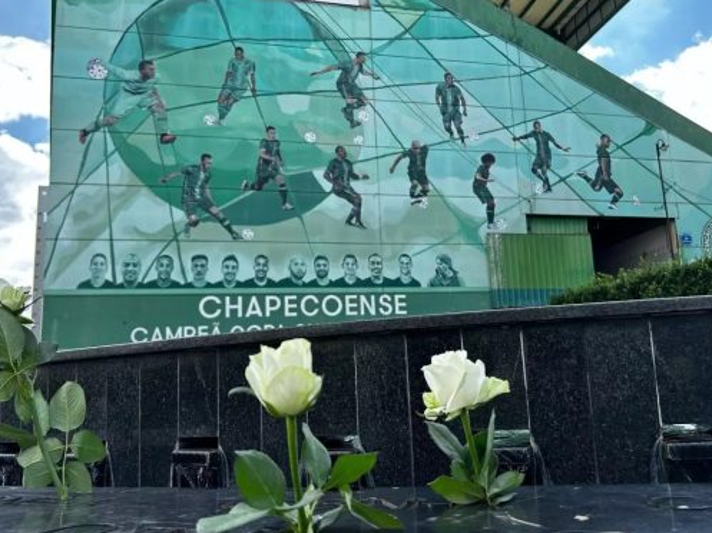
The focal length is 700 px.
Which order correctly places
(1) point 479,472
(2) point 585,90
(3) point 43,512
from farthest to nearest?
(2) point 585,90 → (3) point 43,512 → (1) point 479,472

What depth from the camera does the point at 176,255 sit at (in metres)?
18.6

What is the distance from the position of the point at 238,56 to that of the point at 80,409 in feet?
60.8

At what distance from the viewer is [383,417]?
4096mm

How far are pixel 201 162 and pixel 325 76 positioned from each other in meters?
4.43

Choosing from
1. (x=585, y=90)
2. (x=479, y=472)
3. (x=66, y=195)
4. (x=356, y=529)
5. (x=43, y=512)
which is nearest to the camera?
(x=356, y=529)

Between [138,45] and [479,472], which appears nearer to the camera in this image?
[479,472]

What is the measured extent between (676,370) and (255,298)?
52.1ft

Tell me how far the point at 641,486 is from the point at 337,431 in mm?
2082

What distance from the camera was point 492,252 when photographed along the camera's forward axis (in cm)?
2043

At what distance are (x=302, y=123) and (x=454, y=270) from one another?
19.7 ft

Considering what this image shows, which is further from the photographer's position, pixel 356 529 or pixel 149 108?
pixel 149 108

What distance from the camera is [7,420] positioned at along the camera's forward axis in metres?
5.77

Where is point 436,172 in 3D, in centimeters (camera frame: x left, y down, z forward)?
(-235, -274, 2053)

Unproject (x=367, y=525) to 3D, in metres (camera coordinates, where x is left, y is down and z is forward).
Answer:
(-0.03, 0.63, 1.72)

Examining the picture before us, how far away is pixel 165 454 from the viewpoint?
471 centimetres

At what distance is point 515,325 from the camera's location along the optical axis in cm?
393

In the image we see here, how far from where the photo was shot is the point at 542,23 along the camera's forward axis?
111ft

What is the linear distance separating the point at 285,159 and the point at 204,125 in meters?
2.37

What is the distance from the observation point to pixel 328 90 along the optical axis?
800 inches

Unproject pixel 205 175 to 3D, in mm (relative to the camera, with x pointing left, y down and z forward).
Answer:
(4019, -2434, 19020)

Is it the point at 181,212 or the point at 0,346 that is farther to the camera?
the point at 181,212

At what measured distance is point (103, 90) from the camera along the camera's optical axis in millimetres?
18881
